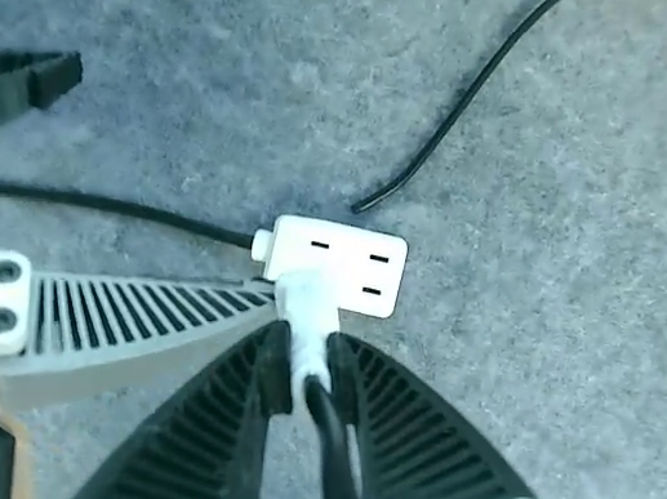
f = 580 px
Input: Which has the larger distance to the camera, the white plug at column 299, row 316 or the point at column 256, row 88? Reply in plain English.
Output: Of the white plug at column 299, row 316 and the point at column 256, row 88, the more remote from the camera is the point at column 256, row 88.
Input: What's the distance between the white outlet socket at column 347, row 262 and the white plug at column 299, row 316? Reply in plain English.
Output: Taking depth into account, the white outlet socket at column 347, row 262 and the white plug at column 299, row 316 are 8.1 cm apart.
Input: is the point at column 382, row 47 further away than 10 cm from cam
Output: yes
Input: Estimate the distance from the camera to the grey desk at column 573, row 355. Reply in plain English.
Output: Looking through the camera, the grey desk at column 573, row 355 is about 23.7 cm away.
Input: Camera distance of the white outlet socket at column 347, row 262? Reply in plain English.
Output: The range from the camera to the white outlet socket at column 347, row 262 is 22.0 cm.
